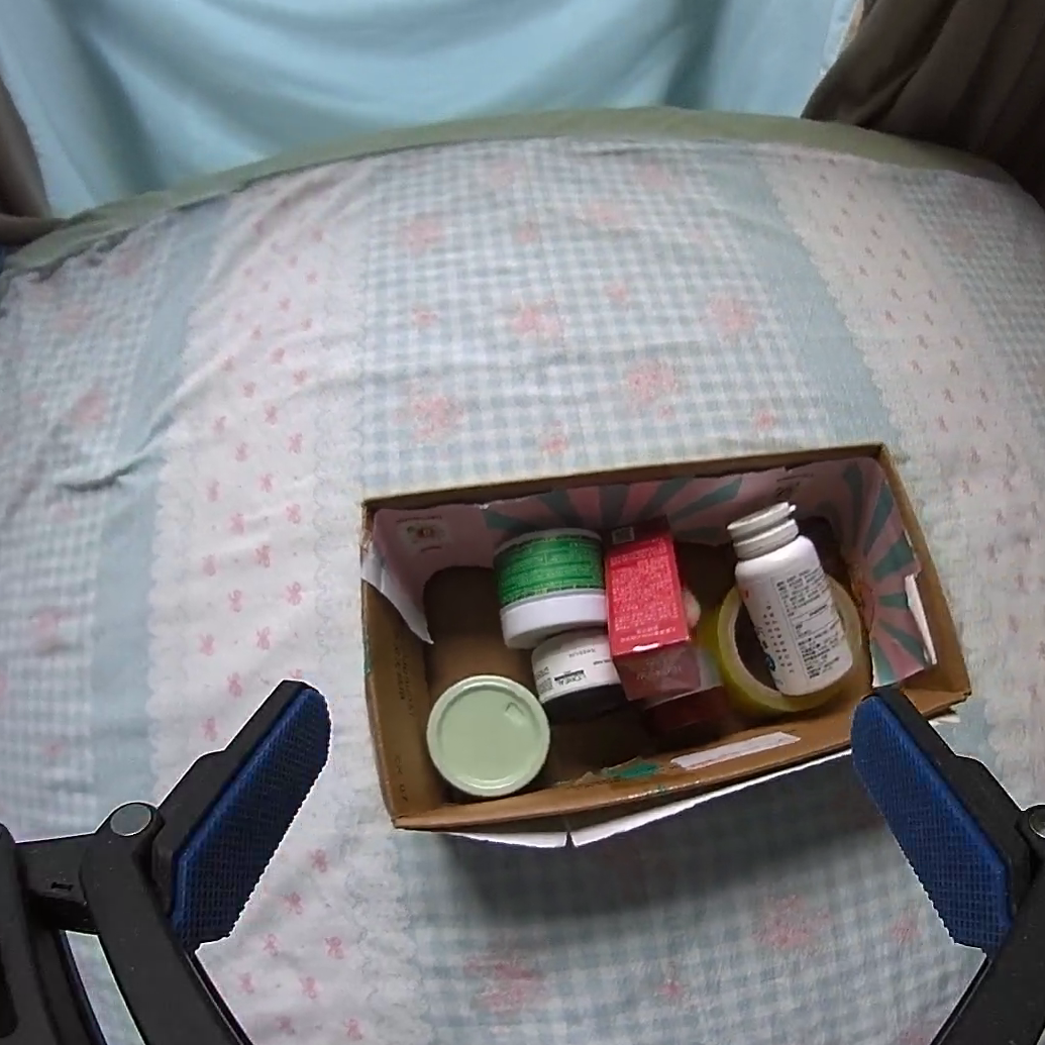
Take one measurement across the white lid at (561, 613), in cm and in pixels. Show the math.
Actual size ≈ 6.1 cm
Opposite edges: (501, 632), (606, 600)
Size in the image = √((606 − 501)² + (632 − 600)²) = 110 px
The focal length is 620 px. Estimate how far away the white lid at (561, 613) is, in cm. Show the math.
Depth = focal length × actual size ÷ size in the image = 620 × 6.1 ÷ 110 = 34.4 cm
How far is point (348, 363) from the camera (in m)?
0.467
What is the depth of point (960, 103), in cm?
66.0
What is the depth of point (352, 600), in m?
0.392
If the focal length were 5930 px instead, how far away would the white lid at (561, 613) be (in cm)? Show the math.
Depth = focal length × actual size ÷ size in the image = 5930 × 6.1 ÷ 110 = 328.8 cm
